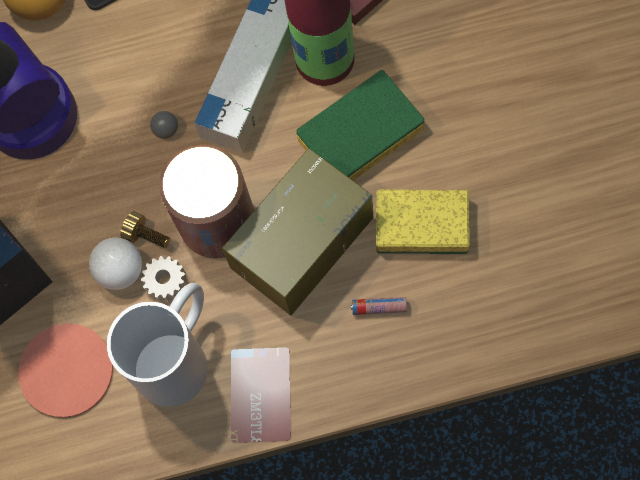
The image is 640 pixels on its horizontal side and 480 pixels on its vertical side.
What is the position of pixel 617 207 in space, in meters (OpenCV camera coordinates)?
(0.280, -0.031, 1.188)

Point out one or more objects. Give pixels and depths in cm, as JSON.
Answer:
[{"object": "can", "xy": [205, 197], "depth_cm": 109.9}, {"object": "sponge", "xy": [362, 126], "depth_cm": 120.3}]

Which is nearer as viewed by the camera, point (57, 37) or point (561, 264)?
point (561, 264)

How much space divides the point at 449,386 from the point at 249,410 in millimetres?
183

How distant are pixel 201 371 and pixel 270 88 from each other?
0.294 m

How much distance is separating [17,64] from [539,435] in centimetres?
102.0

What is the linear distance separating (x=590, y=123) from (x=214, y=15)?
389 mm

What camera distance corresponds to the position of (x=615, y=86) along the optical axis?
1.226 m

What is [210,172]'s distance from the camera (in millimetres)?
1106

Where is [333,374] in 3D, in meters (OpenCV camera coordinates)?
(0.012, 0.123, 1.156)

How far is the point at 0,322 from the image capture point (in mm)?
1184

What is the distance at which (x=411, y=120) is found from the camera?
120.2cm

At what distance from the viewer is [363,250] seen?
46.87 inches

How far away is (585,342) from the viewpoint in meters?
1.150

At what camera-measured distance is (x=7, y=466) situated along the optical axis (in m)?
1.148

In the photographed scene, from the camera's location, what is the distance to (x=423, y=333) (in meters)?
1.162
